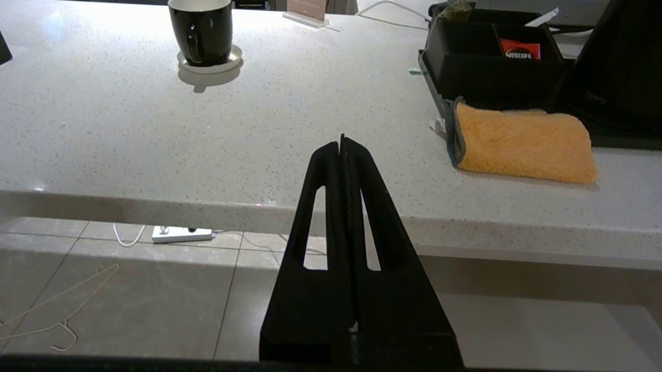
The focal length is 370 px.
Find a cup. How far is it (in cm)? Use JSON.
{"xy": [201, 26], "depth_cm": 51.4}
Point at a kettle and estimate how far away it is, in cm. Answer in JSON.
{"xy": [630, 44], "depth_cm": 44.5}
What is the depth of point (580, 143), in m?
0.42
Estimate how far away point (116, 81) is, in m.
0.54
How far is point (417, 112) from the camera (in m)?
0.49
